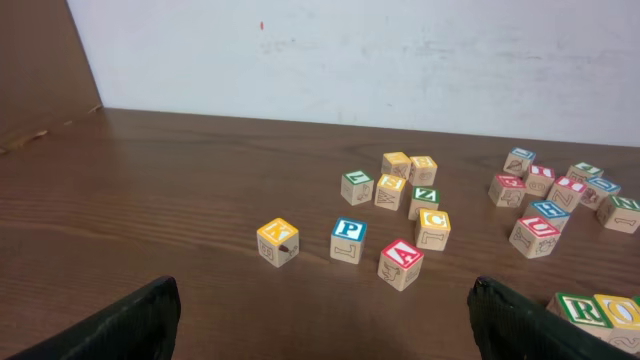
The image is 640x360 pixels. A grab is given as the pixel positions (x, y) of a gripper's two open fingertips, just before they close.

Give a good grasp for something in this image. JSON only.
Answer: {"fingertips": [[484, 186], [522, 209]]}

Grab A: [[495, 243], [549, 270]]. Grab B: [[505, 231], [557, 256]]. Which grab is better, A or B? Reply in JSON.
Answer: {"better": "B", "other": "slips"}

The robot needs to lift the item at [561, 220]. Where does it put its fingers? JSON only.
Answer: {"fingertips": [[501, 236], [567, 228]]}

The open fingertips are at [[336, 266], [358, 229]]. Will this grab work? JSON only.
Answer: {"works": true}

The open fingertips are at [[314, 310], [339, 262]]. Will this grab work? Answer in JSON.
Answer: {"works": false, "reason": "misses"}

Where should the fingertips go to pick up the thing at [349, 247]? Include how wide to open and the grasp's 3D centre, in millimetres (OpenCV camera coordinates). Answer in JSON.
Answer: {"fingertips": [[324, 240], [373, 253]], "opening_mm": 53, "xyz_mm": [27, 68, 334]}

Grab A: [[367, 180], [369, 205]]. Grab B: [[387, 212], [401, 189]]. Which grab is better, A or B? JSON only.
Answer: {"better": "B", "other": "slips"}

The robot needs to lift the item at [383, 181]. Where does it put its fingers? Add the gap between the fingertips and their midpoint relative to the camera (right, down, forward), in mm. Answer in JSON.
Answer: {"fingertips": [[384, 212], [408, 190]], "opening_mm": 62, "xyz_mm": [92, 25, 404]}

